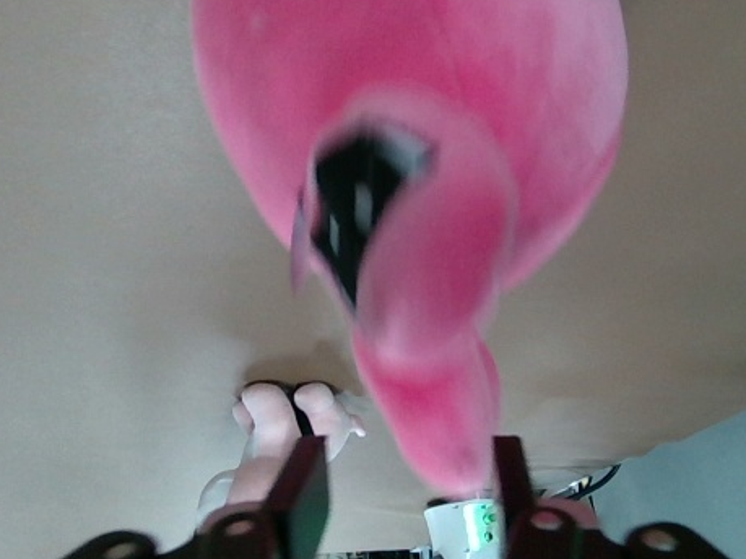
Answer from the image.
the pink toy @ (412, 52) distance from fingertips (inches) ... 4.2
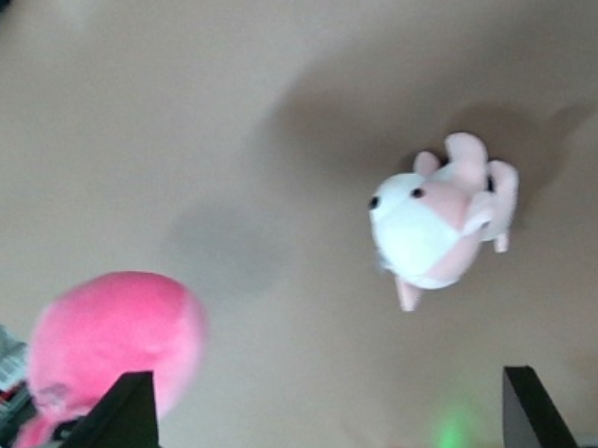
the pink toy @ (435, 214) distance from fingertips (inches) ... 15.2
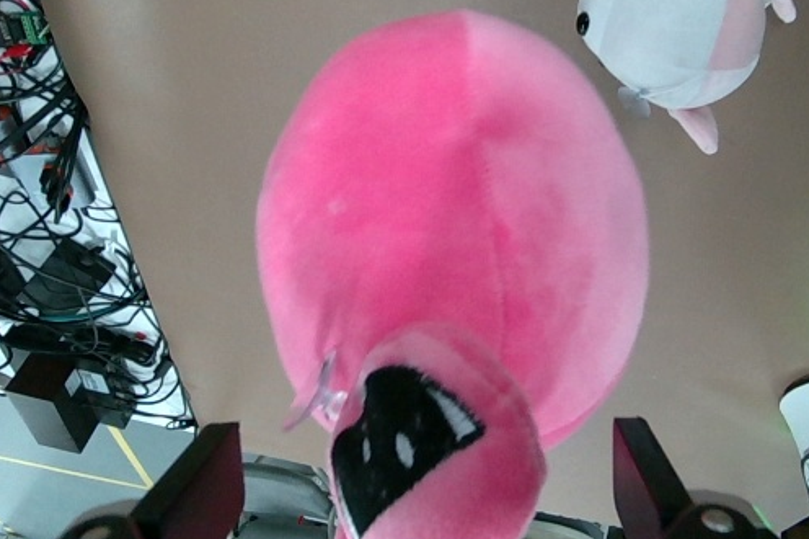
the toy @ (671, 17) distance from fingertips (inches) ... 11.4
